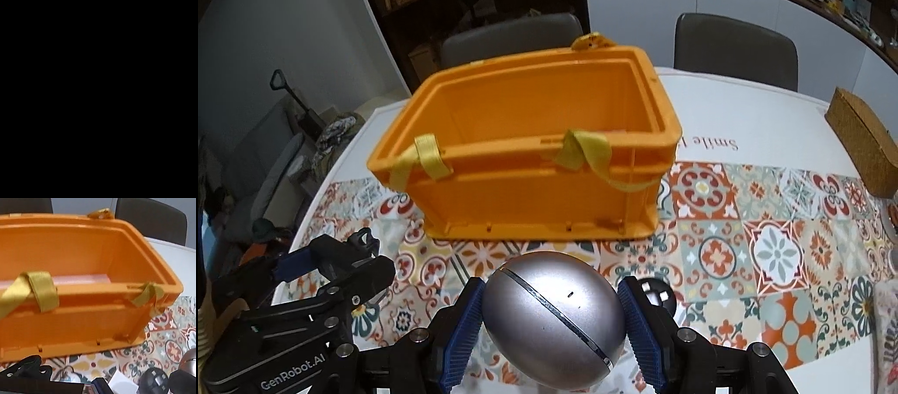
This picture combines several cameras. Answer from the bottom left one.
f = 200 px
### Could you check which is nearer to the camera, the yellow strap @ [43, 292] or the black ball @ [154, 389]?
the yellow strap

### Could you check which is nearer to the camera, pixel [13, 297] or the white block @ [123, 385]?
pixel [13, 297]

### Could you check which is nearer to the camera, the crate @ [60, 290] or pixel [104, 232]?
the crate @ [60, 290]

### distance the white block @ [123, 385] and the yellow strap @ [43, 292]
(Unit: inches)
roughly 7.4 inches

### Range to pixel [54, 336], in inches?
roughly 10.6 inches

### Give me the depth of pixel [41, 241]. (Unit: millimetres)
roughly 332 millimetres

